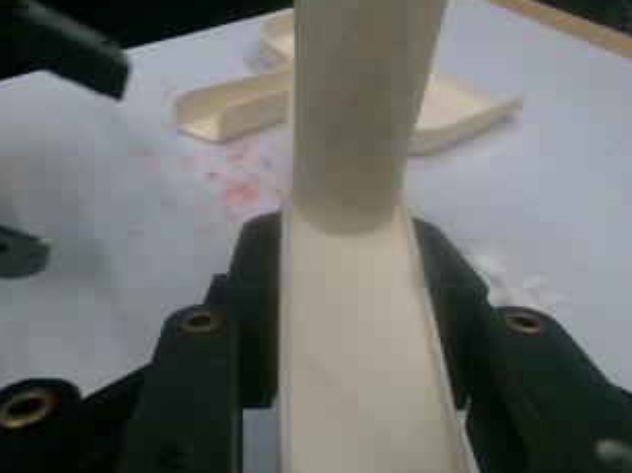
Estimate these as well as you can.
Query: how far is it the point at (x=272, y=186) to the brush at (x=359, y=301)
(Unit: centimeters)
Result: 15.8 cm
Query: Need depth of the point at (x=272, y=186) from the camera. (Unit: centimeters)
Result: 23.3 cm
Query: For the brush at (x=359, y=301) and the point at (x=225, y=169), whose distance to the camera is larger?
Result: the point at (x=225, y=169)
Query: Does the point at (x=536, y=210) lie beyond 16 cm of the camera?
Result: yes
